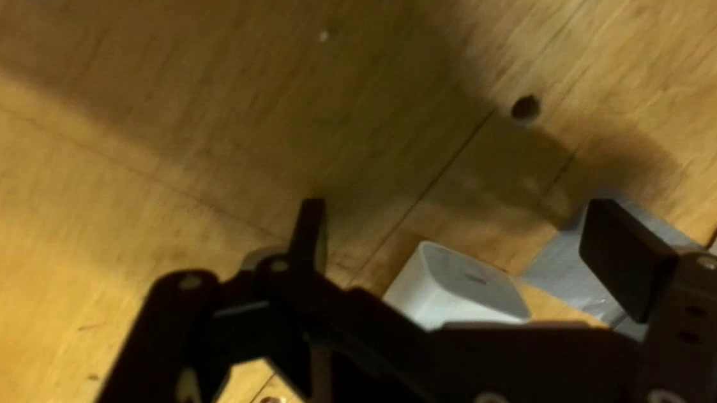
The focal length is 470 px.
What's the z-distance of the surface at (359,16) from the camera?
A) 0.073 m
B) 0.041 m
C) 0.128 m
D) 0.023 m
C) 0.128 m

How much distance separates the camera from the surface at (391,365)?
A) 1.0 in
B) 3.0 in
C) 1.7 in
B) 3.0 in

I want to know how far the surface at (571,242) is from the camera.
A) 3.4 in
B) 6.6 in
B) 6.6 in

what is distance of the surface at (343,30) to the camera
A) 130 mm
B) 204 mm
A) 130 mm

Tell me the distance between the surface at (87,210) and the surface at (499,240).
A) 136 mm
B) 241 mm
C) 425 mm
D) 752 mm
A) 136 mm

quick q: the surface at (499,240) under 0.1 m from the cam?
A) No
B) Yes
A) No

